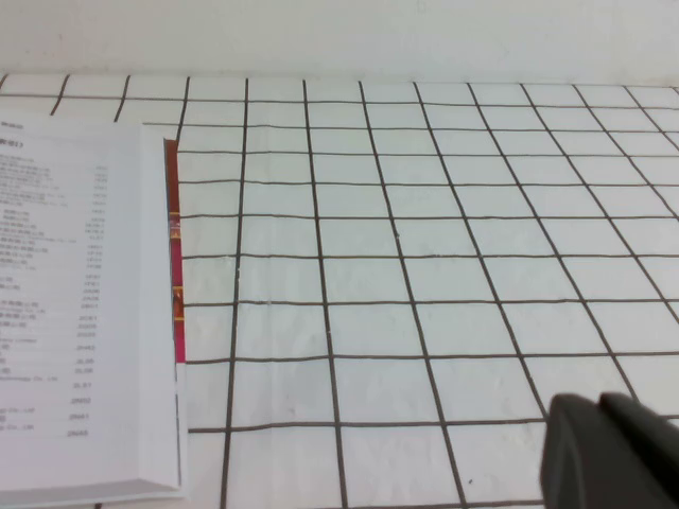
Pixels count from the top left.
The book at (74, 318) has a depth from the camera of 0.32 m.
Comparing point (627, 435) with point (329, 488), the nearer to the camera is point (627, 435).
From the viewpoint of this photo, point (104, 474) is 0.25 m away.
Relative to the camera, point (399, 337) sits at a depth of 0.34 m.
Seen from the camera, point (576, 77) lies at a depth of 0.63 m.
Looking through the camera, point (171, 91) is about 0.55 m away.
